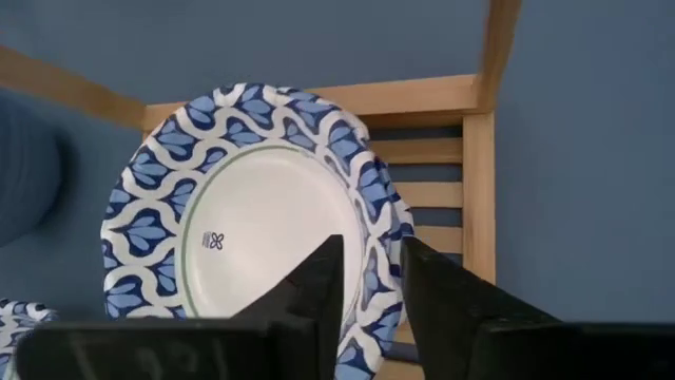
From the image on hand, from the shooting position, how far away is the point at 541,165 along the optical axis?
19.7 cm

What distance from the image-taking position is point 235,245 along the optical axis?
0.612 ft

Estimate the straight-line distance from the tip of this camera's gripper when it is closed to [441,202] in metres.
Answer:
0.108

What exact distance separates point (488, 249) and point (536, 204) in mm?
41

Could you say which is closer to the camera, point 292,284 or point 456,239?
point 292,284

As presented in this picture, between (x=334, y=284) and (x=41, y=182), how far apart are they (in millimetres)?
321

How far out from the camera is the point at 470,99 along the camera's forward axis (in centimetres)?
19.1

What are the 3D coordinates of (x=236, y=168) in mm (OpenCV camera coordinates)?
(-56, -13, 188)

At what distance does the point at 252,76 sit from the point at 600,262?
26.3 centimetres

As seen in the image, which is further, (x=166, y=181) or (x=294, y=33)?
(x=294, y=33)

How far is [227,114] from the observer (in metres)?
0.180

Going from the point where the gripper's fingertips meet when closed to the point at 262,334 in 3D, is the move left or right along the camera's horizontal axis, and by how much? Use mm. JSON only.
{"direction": "left", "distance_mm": 18}

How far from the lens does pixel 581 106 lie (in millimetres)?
196

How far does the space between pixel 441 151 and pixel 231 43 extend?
198 mm

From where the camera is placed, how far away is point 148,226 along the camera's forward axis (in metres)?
0.184

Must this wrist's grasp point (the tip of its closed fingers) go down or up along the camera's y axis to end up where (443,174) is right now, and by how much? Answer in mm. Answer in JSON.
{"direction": "up", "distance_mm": 29}

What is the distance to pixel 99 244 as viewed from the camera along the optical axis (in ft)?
0.959

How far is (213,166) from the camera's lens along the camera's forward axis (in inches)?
7.49

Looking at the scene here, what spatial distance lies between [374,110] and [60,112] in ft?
1.080

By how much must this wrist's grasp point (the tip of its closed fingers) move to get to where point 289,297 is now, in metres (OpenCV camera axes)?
(-0.020, 0.002, -0.042)

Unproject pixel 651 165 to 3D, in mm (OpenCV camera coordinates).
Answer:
(168, -14, 181)

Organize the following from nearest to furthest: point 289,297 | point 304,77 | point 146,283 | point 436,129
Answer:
point 289,297 → point 146,283 → point 436,129 → point 304,77

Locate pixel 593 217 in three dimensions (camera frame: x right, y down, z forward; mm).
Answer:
(140, 15, 185)

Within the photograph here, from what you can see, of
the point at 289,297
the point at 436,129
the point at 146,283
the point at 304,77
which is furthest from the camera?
the point at 304,77

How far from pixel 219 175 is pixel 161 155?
32 mm

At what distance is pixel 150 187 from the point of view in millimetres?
185
